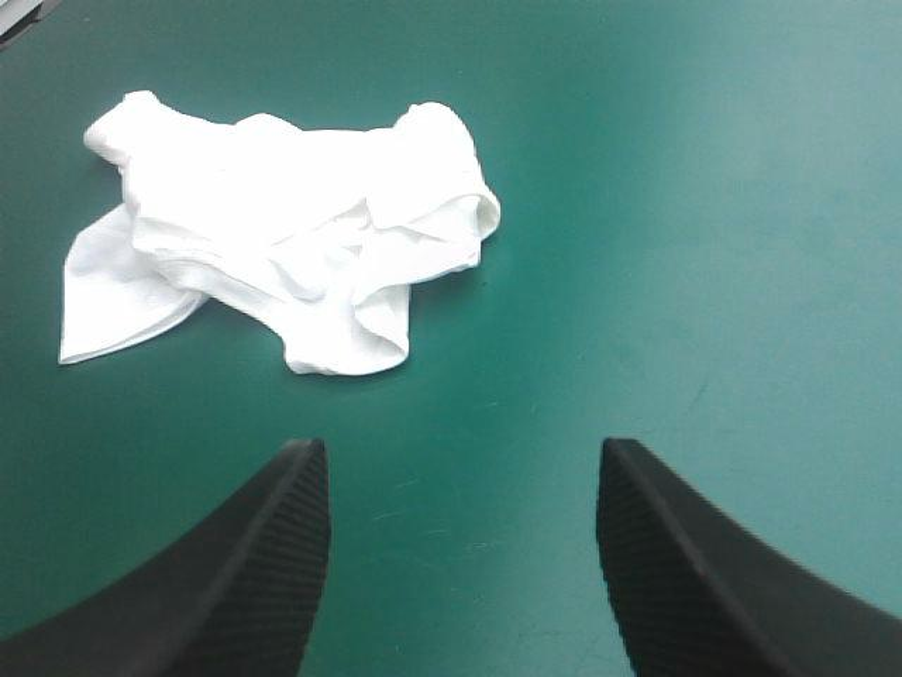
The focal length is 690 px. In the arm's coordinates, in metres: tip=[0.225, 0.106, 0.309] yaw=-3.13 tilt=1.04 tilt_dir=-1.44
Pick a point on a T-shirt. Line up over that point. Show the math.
T-shirt: at (281, 224)
Spot straight below the gripper: below the picture
Error right in the picture ~ -0.170 m
Error up in the picture ~ 0.302 m
Picture right, in the arm's axes = (cos(yaw), sin(yaw)) = (cos(-3.13), sin(-3.13)) = (-1.000, -0.012)
Picture up, in the arm's axes = (-sin(yaw), cos(yaw)) = (0.012, -1.000)
Move = error right * picture right + error up * picture up = -0.170 * (-1.000, -0.012) + 0.302 * (0.012, -1.000) = (0.174, -0.300) m
Goal = tip + move = (0.225, 0.106) + (0.174, -0.300) = (0.399, -0.194) m
Distance to move = sqrt(0.174**2 + (-0.300)**2) = 0.347 m
Lined up to begin with (within 0.02 m)? 0.347 >= 0.02, so no
